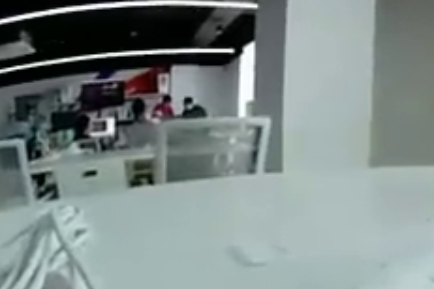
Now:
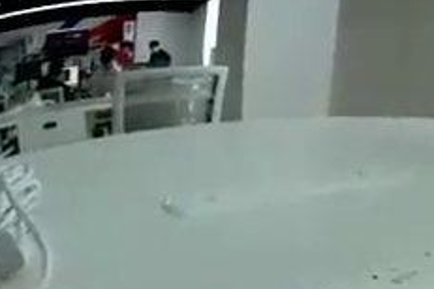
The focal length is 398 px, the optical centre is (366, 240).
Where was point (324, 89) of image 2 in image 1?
[364, 141]
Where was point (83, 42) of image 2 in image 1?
[119, 93]
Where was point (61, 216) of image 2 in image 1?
[113, 263]
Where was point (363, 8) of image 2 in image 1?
[396, 58]
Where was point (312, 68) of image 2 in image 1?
[350, 120]
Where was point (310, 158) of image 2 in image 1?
[374, 207]
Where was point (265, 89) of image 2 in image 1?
[304, 141]
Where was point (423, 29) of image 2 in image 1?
out of view
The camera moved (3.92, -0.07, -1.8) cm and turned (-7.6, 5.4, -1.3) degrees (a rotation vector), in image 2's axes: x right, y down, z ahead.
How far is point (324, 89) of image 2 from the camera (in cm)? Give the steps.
In image 1: (364, 141)
Lens distortion: too large to triangulate
Depth ≈ 303.2 cm
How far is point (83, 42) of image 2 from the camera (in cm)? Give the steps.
In image 1: (119, 93)
Lens distortion: too large to triangulate
Depth ≈ 365.6 cm
